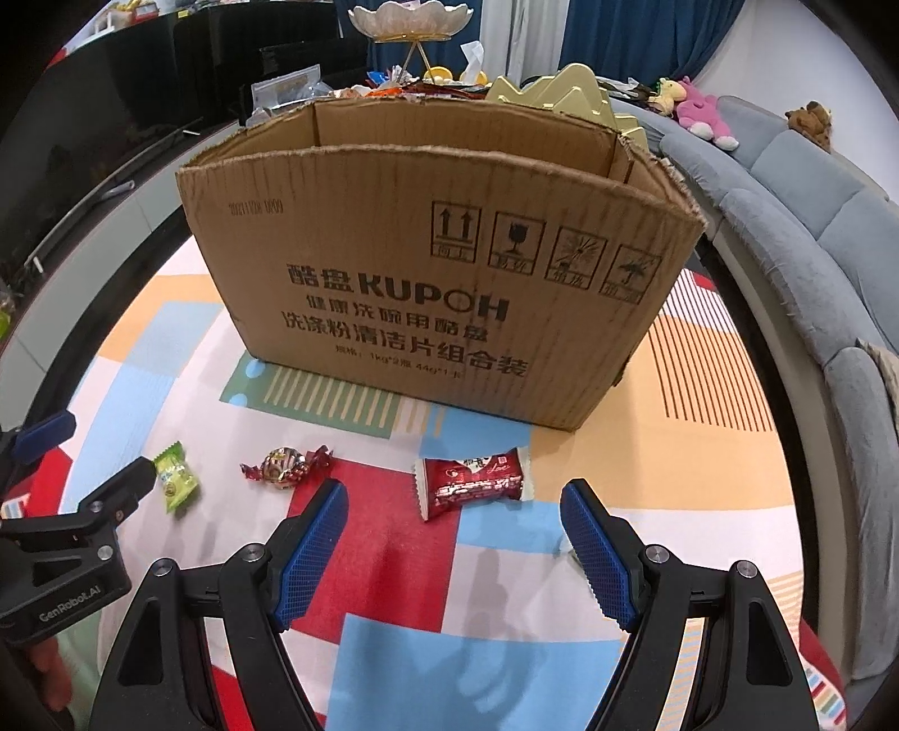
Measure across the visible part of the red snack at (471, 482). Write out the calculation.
Physical size ≈ 5.8 cm
Edges: (416, 490), (524, 476)
Size in the image = √((524 - 416)² + (490 - 476)²) = 109 px
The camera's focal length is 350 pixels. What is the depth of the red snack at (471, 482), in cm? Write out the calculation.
Distance from the camera = focal length · physical size / size in the image = 350 · 5.8 / 109 = 18.6 cm
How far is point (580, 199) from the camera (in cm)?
9.1
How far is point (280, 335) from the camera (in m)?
0.190
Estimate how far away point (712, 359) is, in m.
0.259
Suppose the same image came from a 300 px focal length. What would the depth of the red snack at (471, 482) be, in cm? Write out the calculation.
Distance from the camera = focal length · physical size / size in the image = 300 · 5.8 / 109 = 16.0 cm
